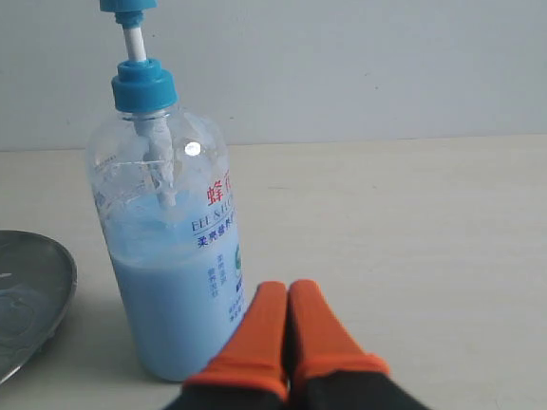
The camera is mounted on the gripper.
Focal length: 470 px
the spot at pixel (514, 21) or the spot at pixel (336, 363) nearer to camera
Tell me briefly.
I'd say the spot at pixel (336, 363).

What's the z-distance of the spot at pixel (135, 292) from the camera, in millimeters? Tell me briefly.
That's 306 millimeters.

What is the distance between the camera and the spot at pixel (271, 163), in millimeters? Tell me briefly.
Roughly 643 millimeters from the viewpoint.

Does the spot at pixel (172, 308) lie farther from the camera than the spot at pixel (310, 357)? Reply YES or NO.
YES.

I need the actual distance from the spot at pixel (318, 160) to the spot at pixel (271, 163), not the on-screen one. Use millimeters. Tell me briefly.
I get 66 millimeters.

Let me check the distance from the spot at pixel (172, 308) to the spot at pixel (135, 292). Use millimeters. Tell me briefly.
Best guess: 26 millimeters.

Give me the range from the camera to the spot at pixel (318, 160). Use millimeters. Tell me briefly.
Estimated at 644 millimeters.

